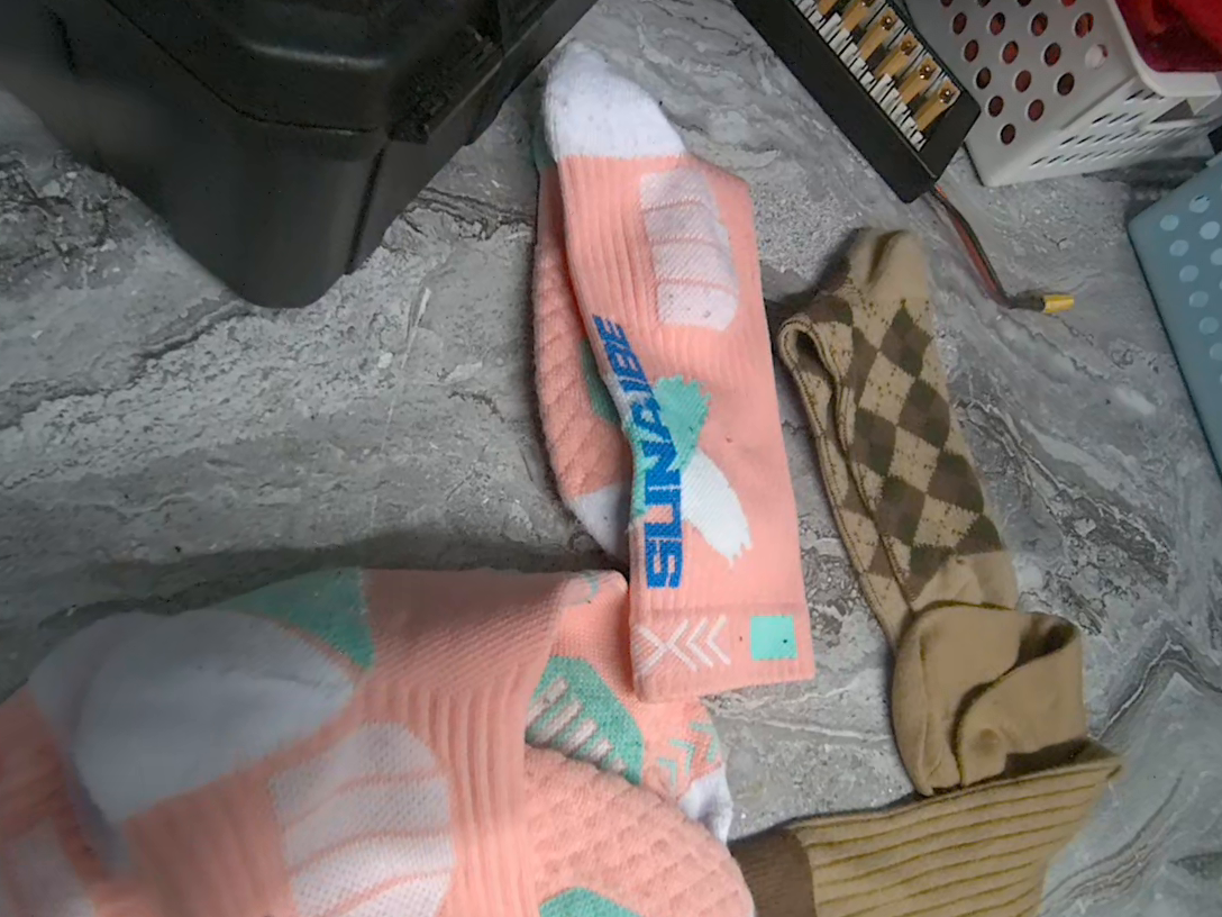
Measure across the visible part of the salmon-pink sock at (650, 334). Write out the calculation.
Actual size ~ 20.2 cm
Edge pixels: (611, 69), (703, 694)
Size in the image = sqrt((703 - 611)**2 + (694 - 69)**2) = 632 px
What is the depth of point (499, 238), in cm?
27.4
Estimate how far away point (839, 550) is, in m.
0.306
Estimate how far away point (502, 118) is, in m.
0.286
